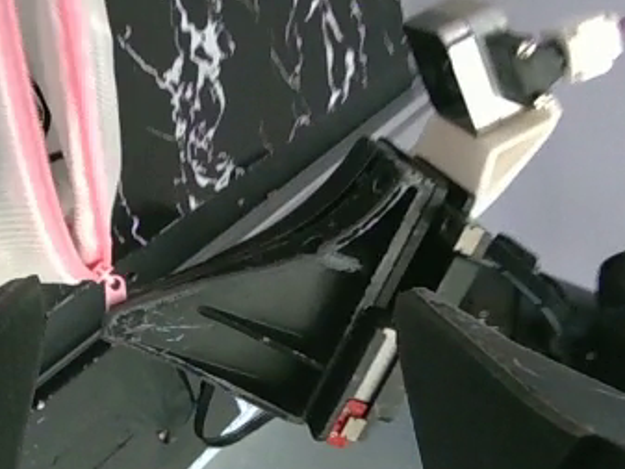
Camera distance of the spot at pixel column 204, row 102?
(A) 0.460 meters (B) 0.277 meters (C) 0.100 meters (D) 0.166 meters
(A)
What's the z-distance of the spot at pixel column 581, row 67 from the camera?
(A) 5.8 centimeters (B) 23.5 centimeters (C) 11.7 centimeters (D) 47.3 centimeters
(B)
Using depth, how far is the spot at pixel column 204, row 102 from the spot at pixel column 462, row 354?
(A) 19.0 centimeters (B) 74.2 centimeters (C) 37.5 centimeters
(C)
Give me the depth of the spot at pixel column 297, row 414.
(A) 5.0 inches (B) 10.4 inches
(B)
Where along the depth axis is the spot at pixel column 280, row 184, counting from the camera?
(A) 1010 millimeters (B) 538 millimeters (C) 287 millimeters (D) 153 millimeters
(B)
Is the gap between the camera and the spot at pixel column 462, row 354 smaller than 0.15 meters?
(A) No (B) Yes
(B)
